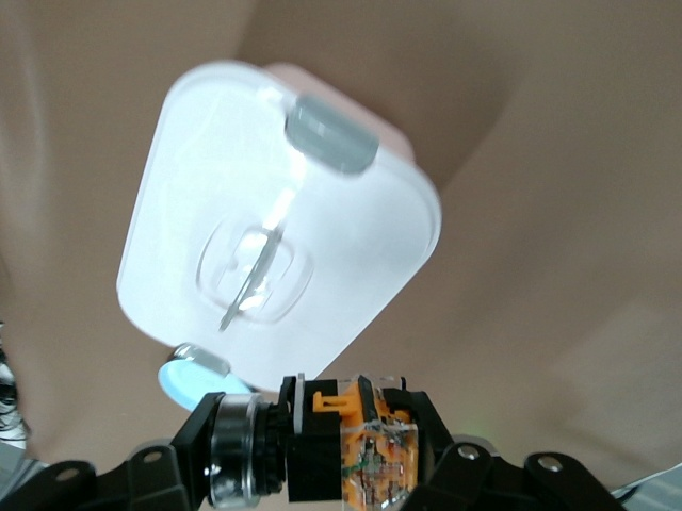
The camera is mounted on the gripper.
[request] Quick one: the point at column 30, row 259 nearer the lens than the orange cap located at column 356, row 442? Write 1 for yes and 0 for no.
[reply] 0
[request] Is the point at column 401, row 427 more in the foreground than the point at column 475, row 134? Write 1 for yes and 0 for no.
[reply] 1
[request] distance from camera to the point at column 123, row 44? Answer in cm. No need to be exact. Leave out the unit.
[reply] 43
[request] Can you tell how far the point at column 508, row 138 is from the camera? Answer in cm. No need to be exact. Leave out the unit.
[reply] 42
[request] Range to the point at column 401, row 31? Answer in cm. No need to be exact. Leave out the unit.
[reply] 38
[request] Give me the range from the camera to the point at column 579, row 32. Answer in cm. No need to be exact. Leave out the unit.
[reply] 36
